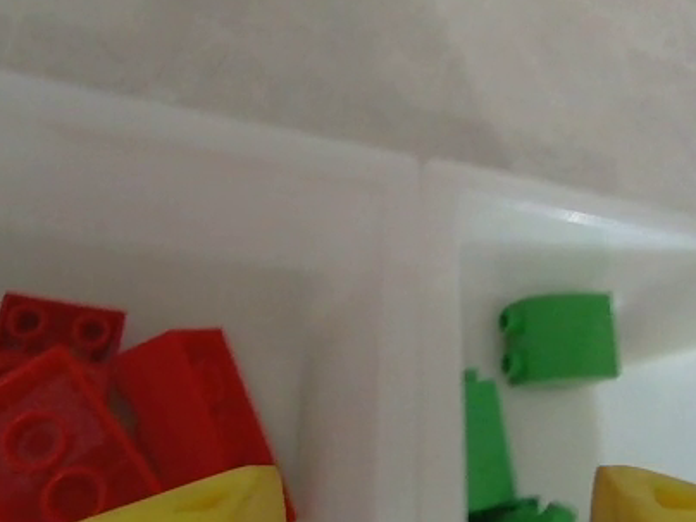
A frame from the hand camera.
- Moving the red lego at pixel (33, 448) horizontally to reach the block at pixel (557, 336): right or left?
A. right B. left
- A
- which direction in depth does the block at pixel (557, 336) travel to get to the red lego at pixel (33, 448): farther from the camera or closer to it?
A. farther B. closer
- B
- Quick one: the block at pixel (557, 336) wider than 2.1 cm?
A. No B. Yes
- B
- In the image, does the block at pixel (557, 336) appear up or down from the red lego at pixel (33, 448)?
A. down B. up
- B
